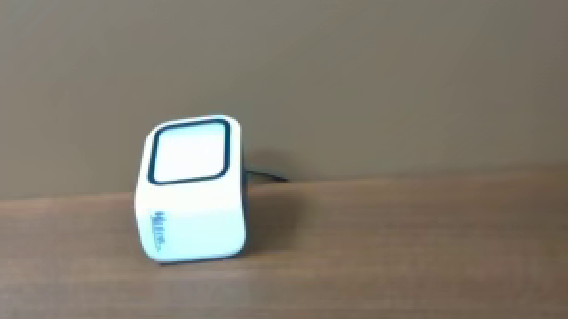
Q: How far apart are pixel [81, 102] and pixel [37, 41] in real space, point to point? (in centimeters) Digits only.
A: 7.4
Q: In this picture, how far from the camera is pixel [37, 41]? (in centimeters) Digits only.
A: 62.1
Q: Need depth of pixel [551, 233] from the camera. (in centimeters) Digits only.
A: 48.7
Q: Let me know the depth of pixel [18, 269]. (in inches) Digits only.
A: 21.4
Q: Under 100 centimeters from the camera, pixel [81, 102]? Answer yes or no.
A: Yes
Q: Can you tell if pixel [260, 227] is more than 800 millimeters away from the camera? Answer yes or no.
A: No
